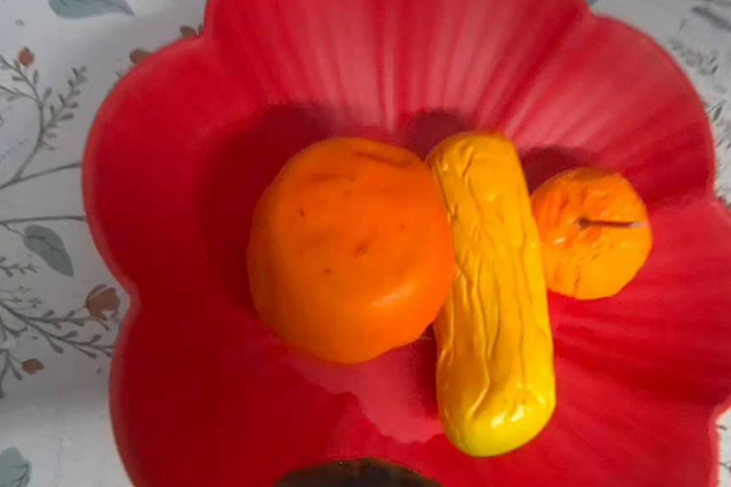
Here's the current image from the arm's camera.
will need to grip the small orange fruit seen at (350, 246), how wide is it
2.6 inches
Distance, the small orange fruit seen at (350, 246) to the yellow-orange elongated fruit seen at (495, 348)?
2.7 inches
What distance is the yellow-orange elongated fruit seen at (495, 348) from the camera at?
8.0 inches
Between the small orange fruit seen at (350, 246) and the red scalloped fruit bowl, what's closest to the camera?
the small orange fruit
